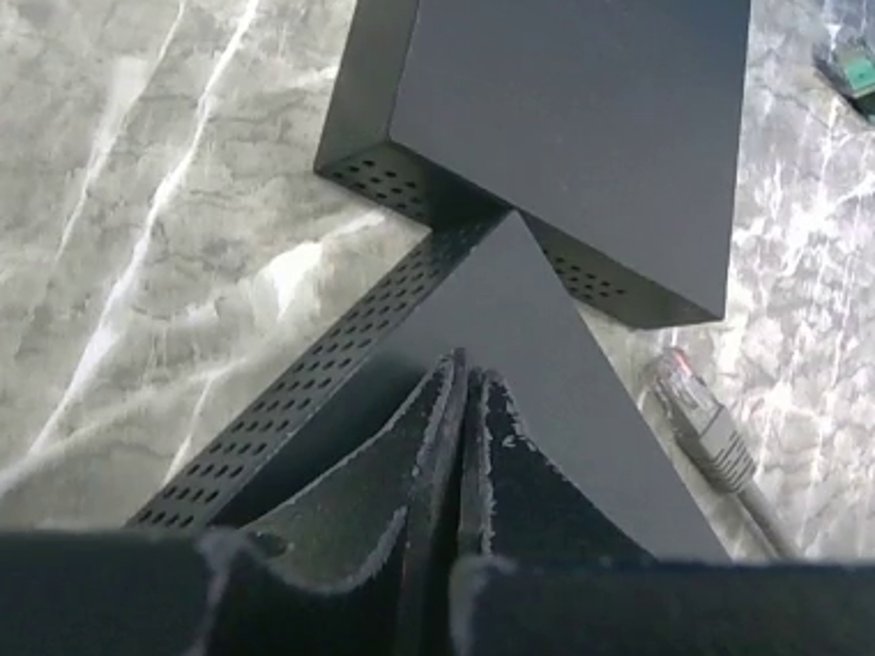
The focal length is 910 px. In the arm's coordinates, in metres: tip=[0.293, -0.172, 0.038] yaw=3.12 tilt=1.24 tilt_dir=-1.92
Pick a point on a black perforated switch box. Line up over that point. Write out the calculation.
Black perforated switch box: at (544, 58)
Spot straight below the gripper: (360, 396)
Gap right in the picture ≈ 0.022 m
Gap up in the picture ≈ 0.067 m
Picture right, in the arm's axes = (cos(yaw), sin(yaw)) = (cos(3.12), sin(3.12)) = (-1.000, 0.022)
Picture up, in the arm's axes = (-sin(yaw), cos(yaw)) = (-0.022, -1.000)
Move = gap right × picture right + gap up × picture up = 0.022 × (-1.000, 0.022) + 0.067 × (-0.022, -1.000) = (-0.023, -0.067) m
Target = tip + move = (0.293, -0.172) + (-0.023, -0.067) = (0.270, -0.239) m
Distance to move = √((-0.023)² + (-0.067)²) = 0.071 m
Already lined up (within 0.02 m)? 0.071 ≥ 0.02, so no
